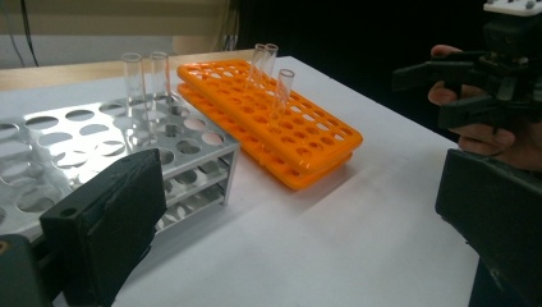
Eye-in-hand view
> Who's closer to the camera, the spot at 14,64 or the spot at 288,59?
the spot at 288,59
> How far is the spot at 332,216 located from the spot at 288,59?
0.477 m
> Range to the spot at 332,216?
0.294 m
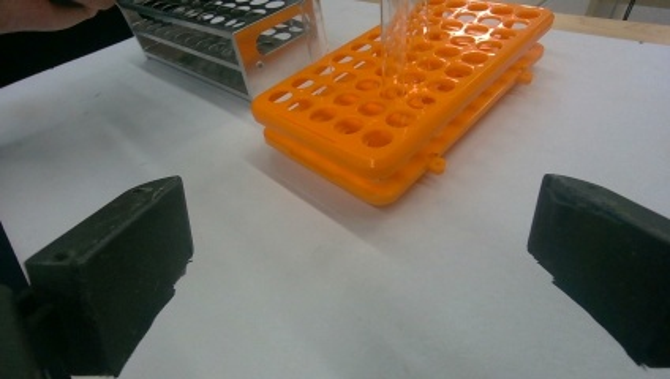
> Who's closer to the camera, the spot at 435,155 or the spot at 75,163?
the spot at 435,155
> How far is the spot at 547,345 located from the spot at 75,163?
0.380 m
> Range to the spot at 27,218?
0.266 m
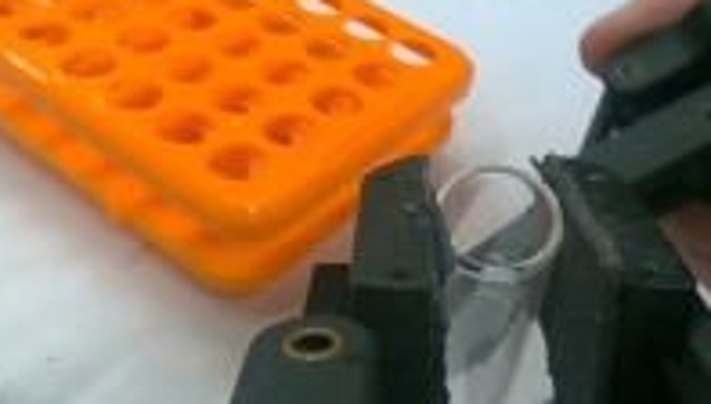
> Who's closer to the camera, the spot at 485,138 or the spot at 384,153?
the spot at 384,153
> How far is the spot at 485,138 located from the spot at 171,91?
0.140 m
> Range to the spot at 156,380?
0.232 m
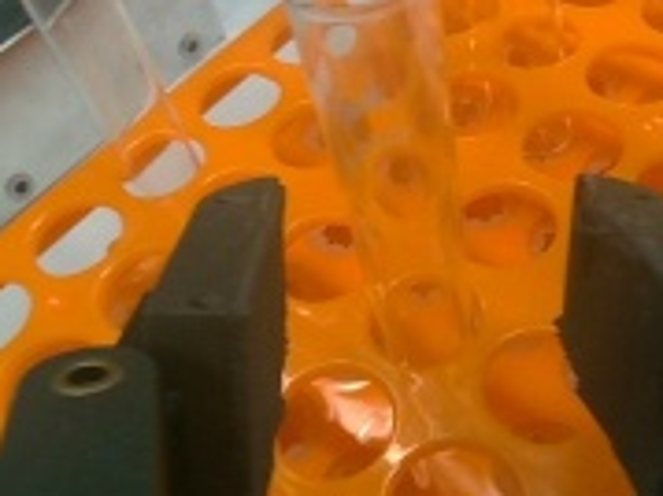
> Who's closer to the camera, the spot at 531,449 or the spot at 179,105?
the spot at 531,449
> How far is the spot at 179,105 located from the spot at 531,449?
0.105 m
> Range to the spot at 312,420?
0.124 m
